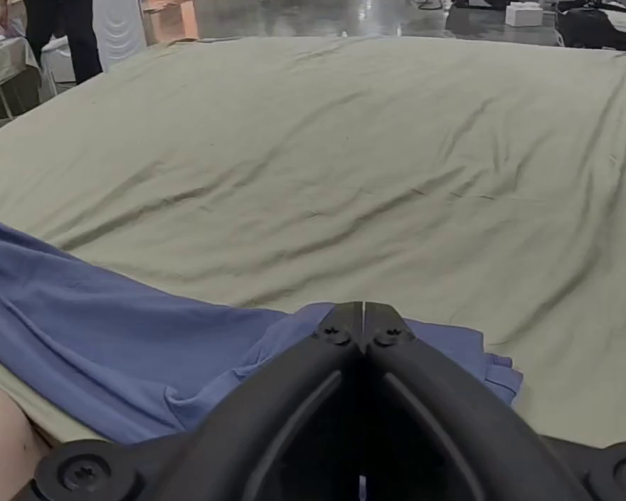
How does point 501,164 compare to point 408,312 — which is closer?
point 408,312

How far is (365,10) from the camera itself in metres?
3.66

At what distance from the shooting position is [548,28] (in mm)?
2627

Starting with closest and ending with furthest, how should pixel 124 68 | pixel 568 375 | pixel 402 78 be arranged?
1. pixel 568 375
2. pixel 402 78
3. pixel 124 68

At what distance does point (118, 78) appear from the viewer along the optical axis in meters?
0.96

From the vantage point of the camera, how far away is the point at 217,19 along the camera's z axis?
13.014 feet

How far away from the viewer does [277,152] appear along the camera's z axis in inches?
22.42

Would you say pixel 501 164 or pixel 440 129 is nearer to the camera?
pixel 501 164

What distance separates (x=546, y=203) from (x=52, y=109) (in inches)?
41.97

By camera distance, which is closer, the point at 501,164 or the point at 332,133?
the point at 501,164

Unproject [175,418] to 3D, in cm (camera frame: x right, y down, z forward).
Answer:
(-10.1, 12.7, 28.1)

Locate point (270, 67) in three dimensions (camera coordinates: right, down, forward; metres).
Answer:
(-0.109, -0.427, 0.893)

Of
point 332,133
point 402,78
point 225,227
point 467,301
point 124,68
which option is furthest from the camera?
point 124,68

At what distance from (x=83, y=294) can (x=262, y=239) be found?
7.70 inches

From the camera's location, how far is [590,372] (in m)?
0.27

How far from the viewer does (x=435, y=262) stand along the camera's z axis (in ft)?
1.25

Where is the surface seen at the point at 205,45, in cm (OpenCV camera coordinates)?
(-35.3, -61.6, 112.7)

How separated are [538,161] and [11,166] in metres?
0.89

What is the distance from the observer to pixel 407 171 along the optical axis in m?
0.50

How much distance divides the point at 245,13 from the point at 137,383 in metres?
4.75

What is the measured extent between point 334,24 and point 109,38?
6.507ft

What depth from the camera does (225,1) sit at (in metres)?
4.84

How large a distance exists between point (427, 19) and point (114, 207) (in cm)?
355.2
